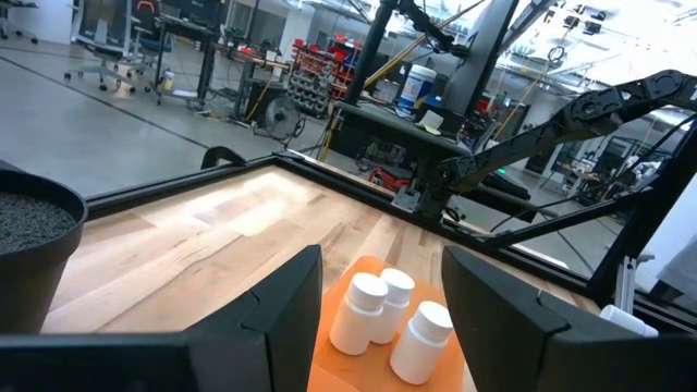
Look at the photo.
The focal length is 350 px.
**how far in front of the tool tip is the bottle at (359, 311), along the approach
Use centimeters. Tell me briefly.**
About 17.1 cm.

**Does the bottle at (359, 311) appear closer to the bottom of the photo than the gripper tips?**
Yes.

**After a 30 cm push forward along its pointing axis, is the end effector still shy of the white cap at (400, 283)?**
no

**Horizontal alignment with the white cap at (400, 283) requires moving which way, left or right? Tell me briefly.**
Should be right.

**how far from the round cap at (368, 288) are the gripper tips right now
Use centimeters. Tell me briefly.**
It's 22.5 cm.

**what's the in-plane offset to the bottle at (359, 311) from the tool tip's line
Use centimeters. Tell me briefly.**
Correction is 0.3 cm to the left and 15.1 cm down.

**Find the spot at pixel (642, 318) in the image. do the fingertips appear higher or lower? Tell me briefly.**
In the image, the fingertips appear higher than the spot at pixel (642, 318).

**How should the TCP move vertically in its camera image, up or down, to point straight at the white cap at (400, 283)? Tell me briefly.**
I'd say down.

